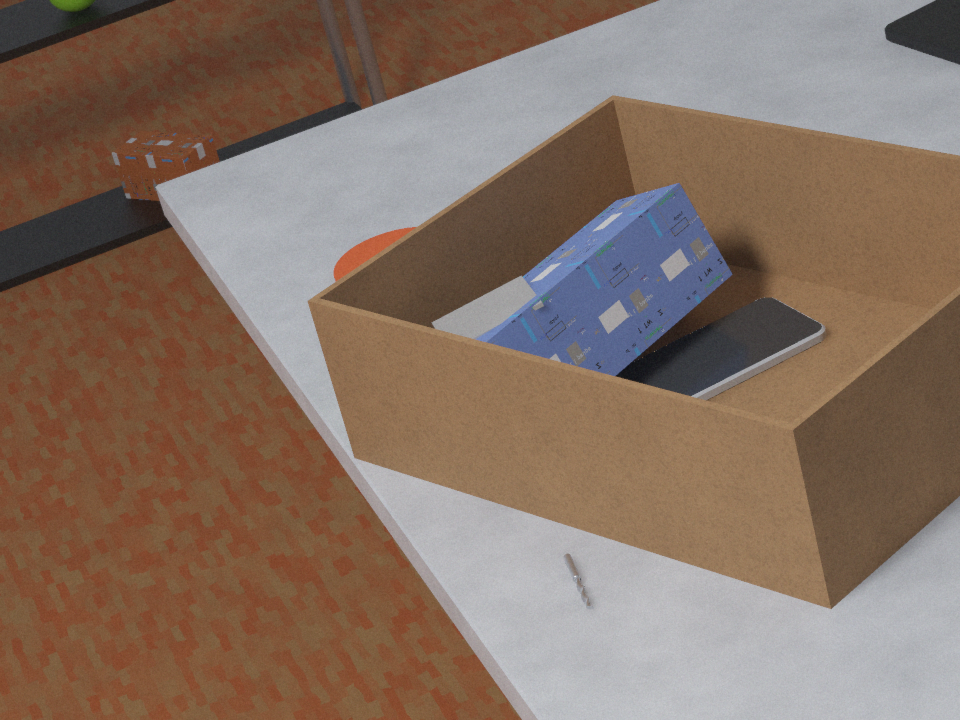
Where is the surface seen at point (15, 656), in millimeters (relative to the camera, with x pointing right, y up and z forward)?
(-482, -307, 3025)

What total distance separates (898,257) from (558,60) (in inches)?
22.84

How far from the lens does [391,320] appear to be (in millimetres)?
1811

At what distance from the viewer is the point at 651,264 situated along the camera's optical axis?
6.211ft

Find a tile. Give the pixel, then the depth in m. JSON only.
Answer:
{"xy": [488, 310], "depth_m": 1.866}

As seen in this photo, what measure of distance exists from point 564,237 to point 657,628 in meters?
0.422

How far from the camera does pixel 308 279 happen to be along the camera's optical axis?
7.103ft

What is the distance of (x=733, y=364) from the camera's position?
1.885 metres

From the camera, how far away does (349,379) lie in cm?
187.4

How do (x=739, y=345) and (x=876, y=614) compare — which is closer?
(x=876, y=614)

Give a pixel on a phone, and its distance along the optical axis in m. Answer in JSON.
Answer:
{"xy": [728, 350], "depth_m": 1.902}

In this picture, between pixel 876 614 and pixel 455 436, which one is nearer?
pixel 876 614

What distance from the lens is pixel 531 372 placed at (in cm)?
173.0

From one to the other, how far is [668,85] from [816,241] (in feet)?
1.313

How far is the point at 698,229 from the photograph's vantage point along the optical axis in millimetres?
1919

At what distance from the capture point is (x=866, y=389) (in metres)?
1.627

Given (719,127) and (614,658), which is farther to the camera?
(719,127)

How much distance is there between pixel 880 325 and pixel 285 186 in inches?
23.70

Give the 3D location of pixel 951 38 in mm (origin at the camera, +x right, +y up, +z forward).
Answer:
(362, 247, 2239)
